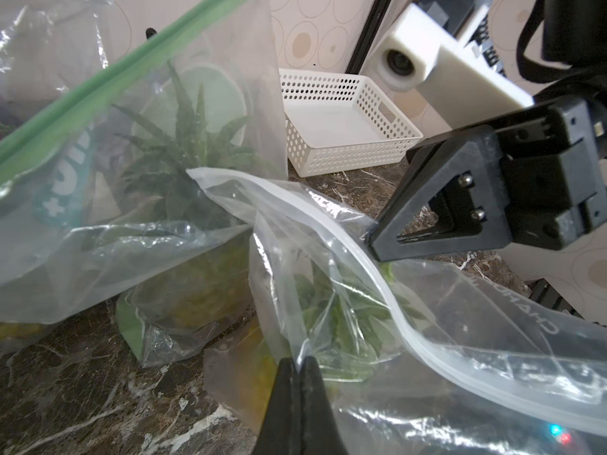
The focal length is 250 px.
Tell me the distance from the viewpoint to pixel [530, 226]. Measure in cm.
Looks like 14.1 cm.

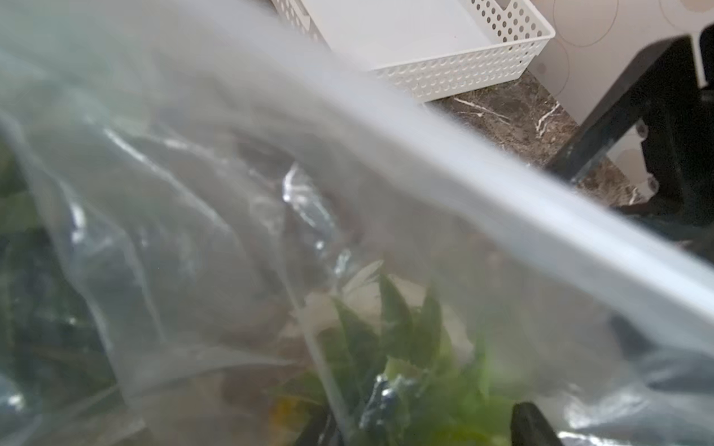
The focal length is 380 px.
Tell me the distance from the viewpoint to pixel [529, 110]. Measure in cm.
Looks like 52.7 cm.

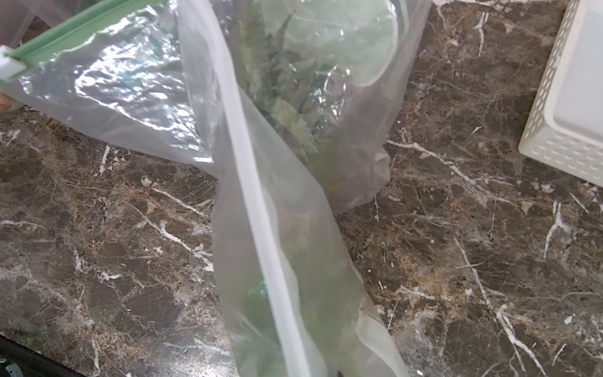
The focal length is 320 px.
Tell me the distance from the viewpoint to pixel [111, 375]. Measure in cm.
Looks like 39.0 cm.

